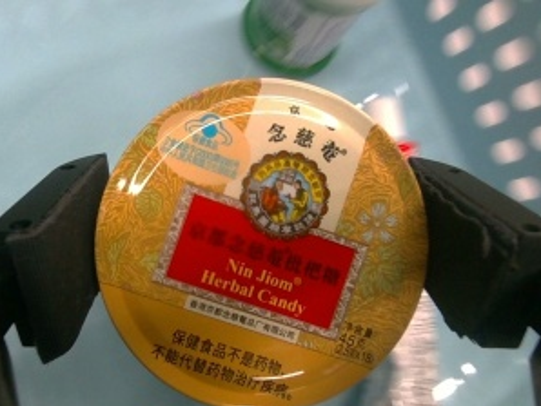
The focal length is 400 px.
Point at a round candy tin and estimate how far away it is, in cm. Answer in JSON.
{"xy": [262, 236], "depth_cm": 7.6}
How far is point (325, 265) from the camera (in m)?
0.08
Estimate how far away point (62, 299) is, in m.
0.07
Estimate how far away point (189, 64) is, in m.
0.15
